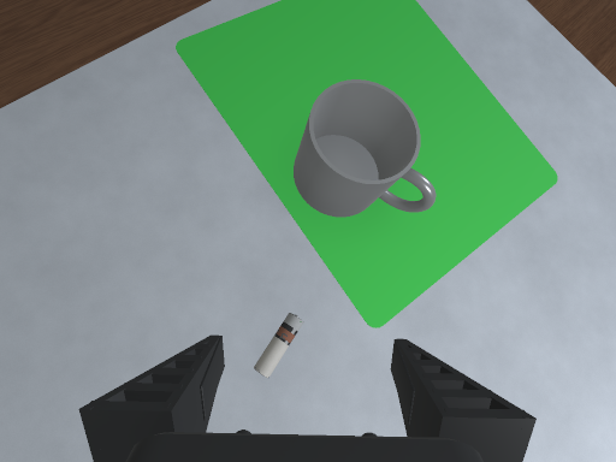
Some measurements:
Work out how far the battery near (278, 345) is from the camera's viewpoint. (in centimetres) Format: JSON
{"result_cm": 25.9}
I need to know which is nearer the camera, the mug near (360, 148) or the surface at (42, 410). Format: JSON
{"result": "surface at (42, 410)"}
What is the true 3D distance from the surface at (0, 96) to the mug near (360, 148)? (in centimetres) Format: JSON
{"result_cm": 150.1}
